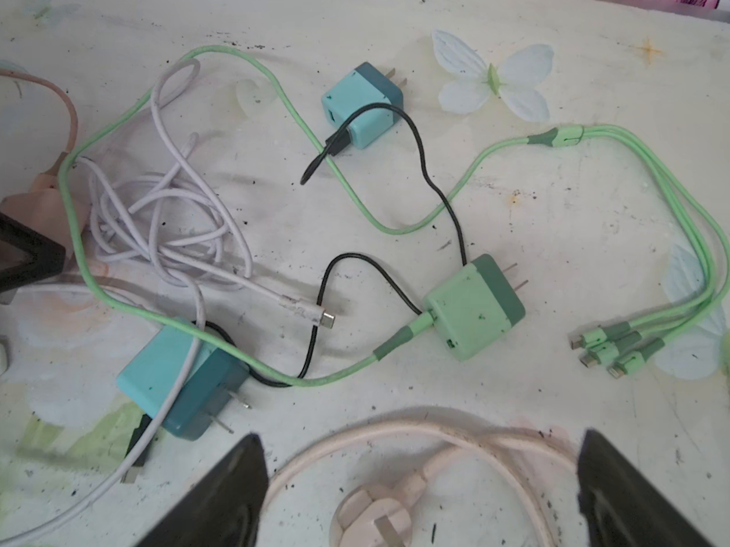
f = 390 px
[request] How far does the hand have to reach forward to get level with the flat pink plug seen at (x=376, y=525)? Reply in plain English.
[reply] The axial distance from the jaws to the flat pink plug seen at (x=376, y=525) is 1.5 in.
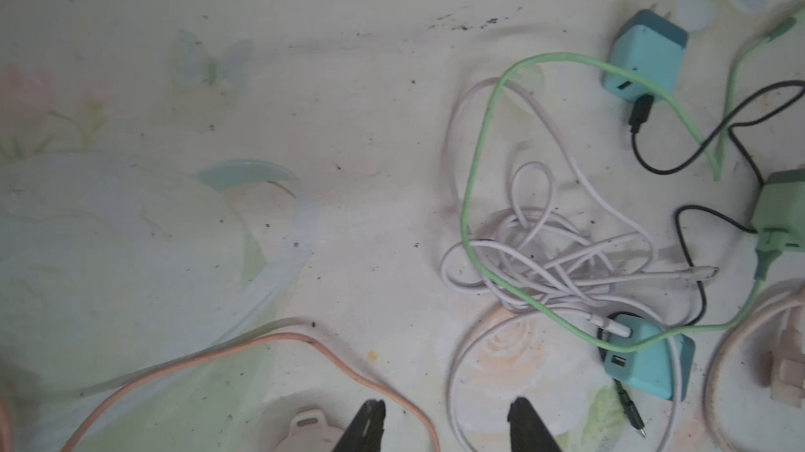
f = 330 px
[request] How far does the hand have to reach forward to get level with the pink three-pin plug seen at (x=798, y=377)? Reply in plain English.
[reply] The axial distance from the jaws to the pink three-pin plug seen at (x=798, y=377) is 3.8 in.
